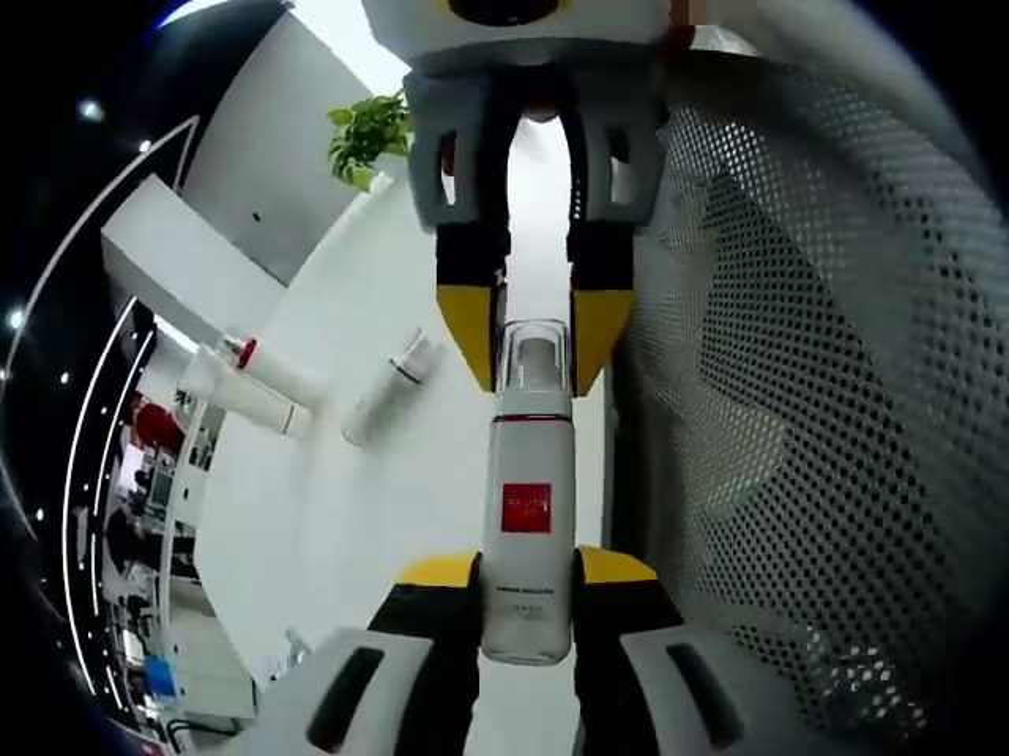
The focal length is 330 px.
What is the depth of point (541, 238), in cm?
30.9
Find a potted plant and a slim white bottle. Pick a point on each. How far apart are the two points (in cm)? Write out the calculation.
Potted plant: at (358, 133), depth ≈ 68.9 cm
Slim white bottle: at (530, 476), depth ≈ 10.2 cm
Difference across the image ≈ 97.9 cm
Depth difference = 68.9 − 10.2 = 58.7 cm
Straight-line distance = √(difference across the image² + depth difference²) = √(97.9² + 58.7²) = 114.1 cm
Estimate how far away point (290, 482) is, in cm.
34.1
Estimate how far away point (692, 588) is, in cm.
12.9
